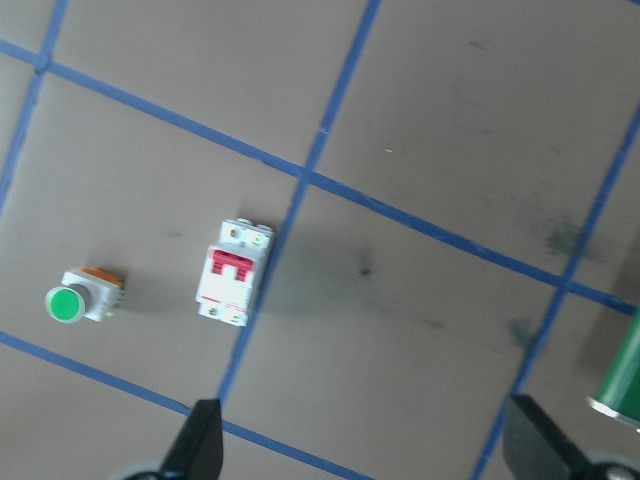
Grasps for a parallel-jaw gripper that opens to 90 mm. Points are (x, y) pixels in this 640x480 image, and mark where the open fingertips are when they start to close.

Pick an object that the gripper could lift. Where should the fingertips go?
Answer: [[202, 257], [271, 279]]

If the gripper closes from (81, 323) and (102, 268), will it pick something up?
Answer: Yes

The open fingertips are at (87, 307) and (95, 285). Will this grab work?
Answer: No

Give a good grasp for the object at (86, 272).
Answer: [[76, 322], [95, 265]]

